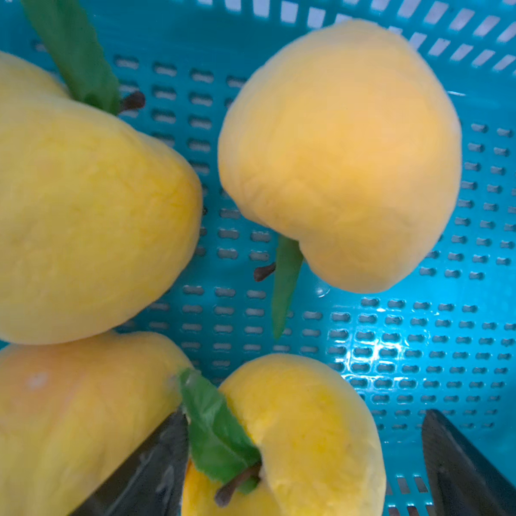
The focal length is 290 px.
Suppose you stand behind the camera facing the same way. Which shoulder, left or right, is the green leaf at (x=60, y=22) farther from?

Right

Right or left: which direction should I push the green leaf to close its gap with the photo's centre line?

Right

